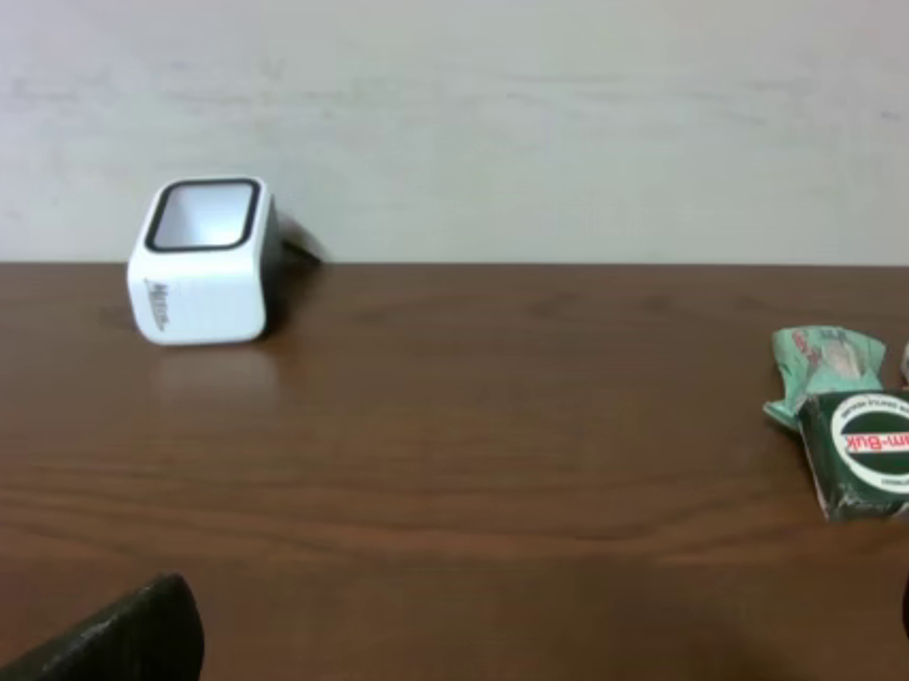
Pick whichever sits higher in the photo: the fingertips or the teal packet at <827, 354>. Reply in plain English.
The teal packet at <827, 354> is higher in the photo.
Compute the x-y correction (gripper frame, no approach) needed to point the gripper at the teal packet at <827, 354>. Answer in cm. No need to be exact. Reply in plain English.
In the gripper frame, pointing the fingers straight at the teal packet at <827, 354> calls for a shift of 18 cm to the right and 10 cm down.
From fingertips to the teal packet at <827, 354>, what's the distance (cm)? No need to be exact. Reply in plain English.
Distance is 37 cm.
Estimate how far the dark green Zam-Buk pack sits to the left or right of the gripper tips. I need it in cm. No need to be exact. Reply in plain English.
For the dark green Zam-Buk pack: 17 cm to the right.
